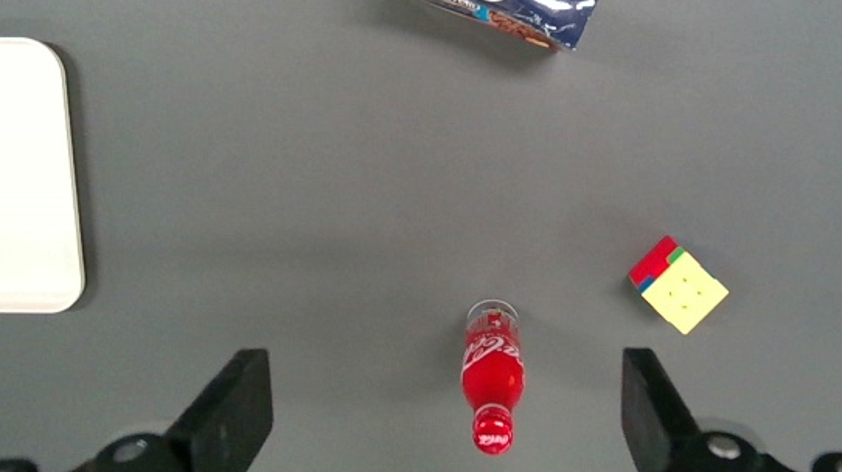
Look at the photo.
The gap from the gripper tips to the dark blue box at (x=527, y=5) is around 31.7 centimetres.
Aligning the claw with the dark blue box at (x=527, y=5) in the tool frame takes 4.3 centimetres right and 12.3 centimetres up.
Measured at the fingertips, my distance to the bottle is 33.1 centimetres.
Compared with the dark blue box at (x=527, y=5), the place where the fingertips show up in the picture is lower.
